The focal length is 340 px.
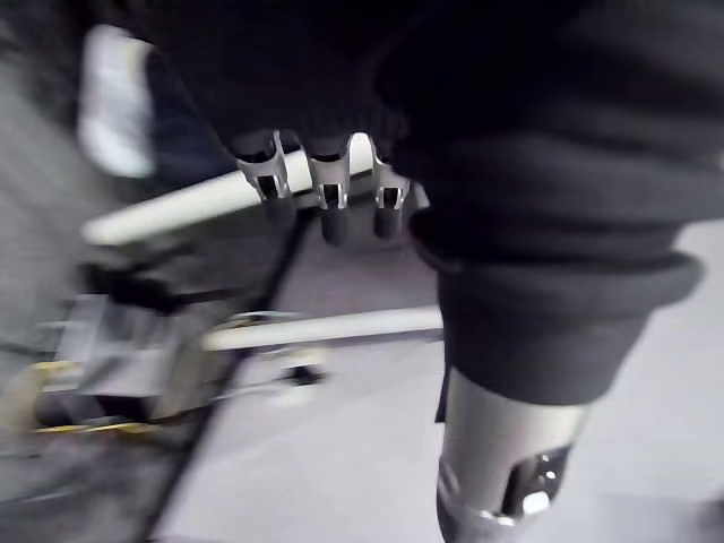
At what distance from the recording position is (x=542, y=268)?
65mm

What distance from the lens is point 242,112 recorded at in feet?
0.285

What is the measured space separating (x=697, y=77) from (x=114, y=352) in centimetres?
67.4

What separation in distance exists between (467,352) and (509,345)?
0.011 m

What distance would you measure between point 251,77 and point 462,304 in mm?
69

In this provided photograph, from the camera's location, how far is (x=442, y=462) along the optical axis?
0.128 metres

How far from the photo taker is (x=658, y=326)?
1.902 ft

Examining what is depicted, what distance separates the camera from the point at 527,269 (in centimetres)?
6.6

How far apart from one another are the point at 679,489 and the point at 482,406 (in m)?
0.566

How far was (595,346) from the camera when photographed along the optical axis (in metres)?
0.069

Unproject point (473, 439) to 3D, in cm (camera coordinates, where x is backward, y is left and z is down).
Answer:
(-10.2, -2.9, 4.6)

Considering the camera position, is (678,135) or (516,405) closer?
(678,135)

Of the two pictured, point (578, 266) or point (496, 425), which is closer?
point (578, 266)

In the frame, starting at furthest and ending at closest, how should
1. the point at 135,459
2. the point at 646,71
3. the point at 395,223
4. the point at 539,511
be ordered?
the point at 135,459 > the point at 395,223 > the point at 539,511 > the point at 646,71

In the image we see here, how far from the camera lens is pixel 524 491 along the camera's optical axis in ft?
0.344

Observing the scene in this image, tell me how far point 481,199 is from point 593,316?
0.030 m

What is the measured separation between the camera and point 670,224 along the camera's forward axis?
0.202 feet

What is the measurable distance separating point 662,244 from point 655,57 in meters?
0.032

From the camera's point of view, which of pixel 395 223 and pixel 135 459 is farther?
pixel 135 459

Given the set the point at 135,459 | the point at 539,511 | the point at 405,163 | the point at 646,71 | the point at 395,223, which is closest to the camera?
the point at 646,71

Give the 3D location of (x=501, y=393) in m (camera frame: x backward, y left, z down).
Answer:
(-0.083, -0.031, 0.026)

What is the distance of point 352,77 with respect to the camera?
7.1 centimetres

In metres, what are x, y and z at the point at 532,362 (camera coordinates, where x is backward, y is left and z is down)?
(-0.073, -0.034, 0.017)
